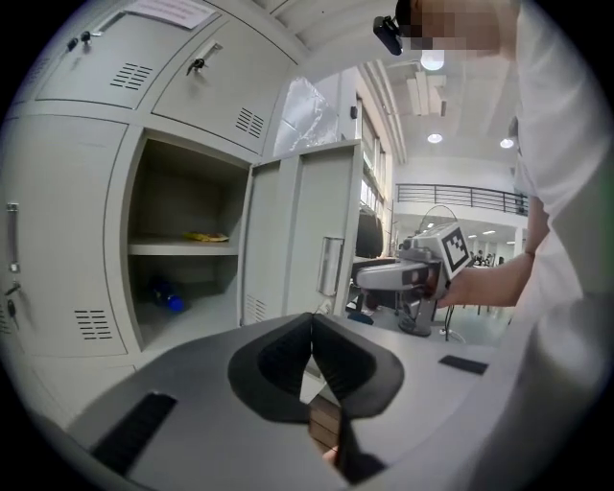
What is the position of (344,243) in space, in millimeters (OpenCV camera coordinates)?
(52, -3, 207)

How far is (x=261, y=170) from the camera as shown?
1.031ft

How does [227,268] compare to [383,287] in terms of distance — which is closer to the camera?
[383,287]

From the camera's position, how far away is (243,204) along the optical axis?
423mm

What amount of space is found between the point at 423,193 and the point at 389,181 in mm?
1442

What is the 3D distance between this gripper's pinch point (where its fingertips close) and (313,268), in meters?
0.126

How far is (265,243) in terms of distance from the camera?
0.296 metres

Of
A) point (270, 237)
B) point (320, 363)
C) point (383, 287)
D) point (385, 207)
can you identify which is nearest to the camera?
point (320, 363)

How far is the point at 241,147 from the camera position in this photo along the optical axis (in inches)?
10.89

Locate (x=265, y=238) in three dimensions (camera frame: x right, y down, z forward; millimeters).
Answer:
(-92, -15, 297)

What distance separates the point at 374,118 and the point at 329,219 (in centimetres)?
488.5

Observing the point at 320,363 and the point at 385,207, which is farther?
the point at 385,207

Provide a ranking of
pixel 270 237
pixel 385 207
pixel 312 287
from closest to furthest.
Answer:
pixel 312 287 → pixel 270 237 → pixel 385 207

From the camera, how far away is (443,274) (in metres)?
0.152

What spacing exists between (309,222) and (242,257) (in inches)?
7.58

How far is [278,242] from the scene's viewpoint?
0.882 feet

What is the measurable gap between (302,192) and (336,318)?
0.216 m

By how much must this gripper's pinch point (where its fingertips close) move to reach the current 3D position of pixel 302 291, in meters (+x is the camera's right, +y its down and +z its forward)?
(-0.019, 0.027, 0.135)

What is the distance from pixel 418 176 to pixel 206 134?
6.559 metres

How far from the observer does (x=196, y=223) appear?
19.31 inches

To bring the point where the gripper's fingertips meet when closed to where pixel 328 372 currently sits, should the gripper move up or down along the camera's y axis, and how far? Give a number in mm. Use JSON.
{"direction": "down", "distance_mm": 34}

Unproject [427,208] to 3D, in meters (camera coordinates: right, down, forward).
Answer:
(4.306, -1.342, 4.350)

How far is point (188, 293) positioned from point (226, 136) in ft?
1.764

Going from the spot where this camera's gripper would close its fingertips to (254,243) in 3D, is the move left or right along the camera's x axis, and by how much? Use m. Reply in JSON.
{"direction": "left", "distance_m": 0.134}

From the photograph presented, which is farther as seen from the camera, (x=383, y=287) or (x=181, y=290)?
(x=181, y=290)

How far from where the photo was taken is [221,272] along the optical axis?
545mm

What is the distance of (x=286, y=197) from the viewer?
0.848 ft
